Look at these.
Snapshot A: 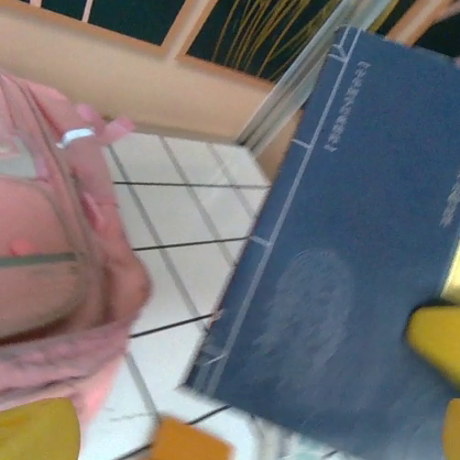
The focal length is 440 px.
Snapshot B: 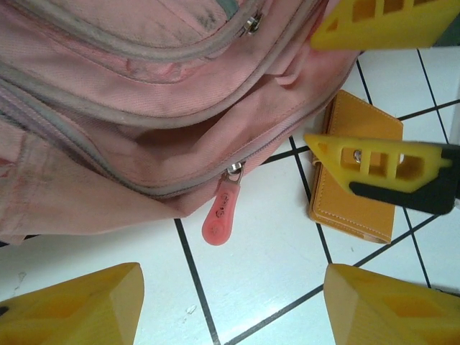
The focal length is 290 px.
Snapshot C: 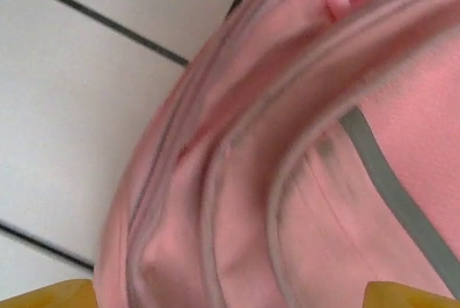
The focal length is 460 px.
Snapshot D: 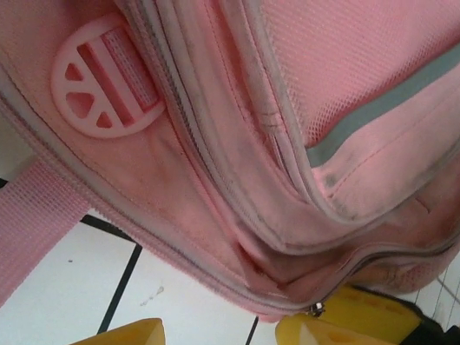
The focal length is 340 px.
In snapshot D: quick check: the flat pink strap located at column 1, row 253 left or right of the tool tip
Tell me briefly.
Should be left.

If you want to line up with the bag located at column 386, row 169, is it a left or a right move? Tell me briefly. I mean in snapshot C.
From what I can see, right.

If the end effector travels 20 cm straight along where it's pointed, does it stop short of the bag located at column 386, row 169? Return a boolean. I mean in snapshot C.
False

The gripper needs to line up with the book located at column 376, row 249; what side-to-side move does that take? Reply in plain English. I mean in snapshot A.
5.1 cm right to line up with the book located at column 376, row 249.

